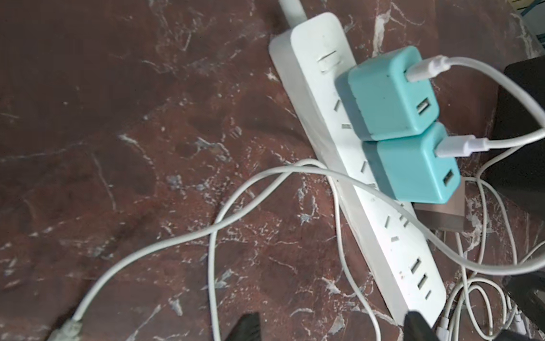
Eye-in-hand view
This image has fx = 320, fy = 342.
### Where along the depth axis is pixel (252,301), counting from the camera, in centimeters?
About 19.5 cm

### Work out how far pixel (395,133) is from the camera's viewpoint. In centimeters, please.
About 16.5 cm

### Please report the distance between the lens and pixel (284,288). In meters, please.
About 0.204 m

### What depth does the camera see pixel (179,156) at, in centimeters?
About 17.3 cm

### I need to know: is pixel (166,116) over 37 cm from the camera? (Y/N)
N

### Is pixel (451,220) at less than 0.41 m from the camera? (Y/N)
Y

